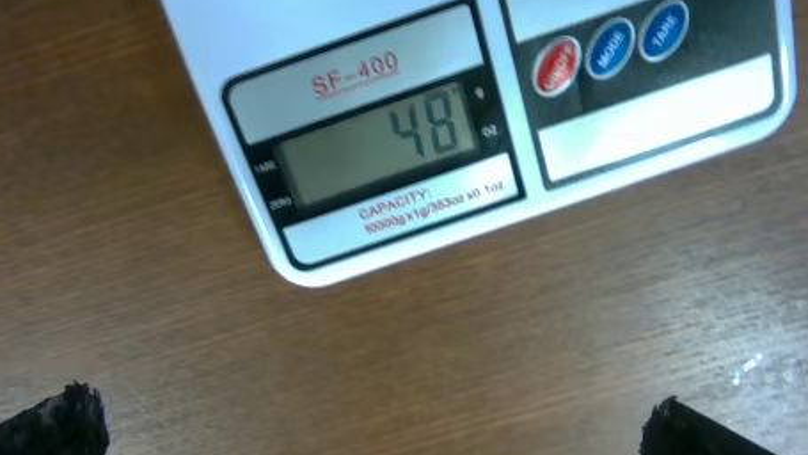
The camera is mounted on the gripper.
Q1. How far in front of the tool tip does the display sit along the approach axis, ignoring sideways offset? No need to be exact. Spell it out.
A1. Eight centimetres.

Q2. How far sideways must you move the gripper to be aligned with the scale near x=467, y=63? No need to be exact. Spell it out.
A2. Two centimetres right.

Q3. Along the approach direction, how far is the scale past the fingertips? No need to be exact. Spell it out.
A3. Eight centimetres.

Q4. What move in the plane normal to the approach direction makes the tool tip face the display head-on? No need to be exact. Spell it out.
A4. One centimetre right, three centimetres up.

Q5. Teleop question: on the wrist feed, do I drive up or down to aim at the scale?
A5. Up.

